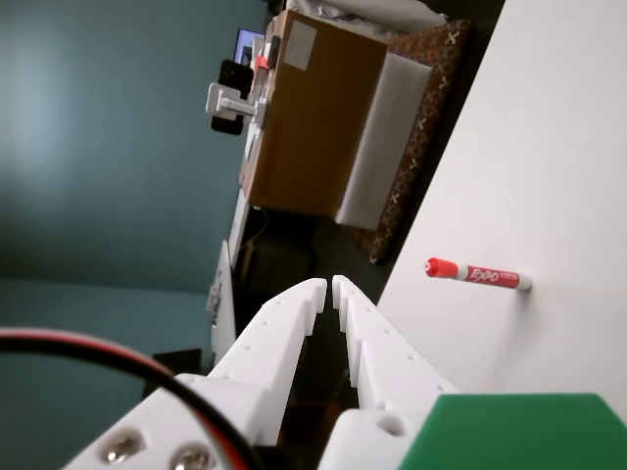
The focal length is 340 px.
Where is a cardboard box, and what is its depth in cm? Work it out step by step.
Pixel: (299, 164)
Edge pixels: (277, 208), (331, 24)
Size in pixels = √((331 − 277)² + (208 − 24)²) = 192 px
Physical size ≈ 38.8 cm
Distance = focal length × physical size / size in pixels = 340 × 38.8 / 192 = 68.7 cm
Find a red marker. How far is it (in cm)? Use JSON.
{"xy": [438, 268], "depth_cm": 28.0}
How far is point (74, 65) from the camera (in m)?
2.227
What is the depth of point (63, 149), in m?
2.407
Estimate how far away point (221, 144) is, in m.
2.733
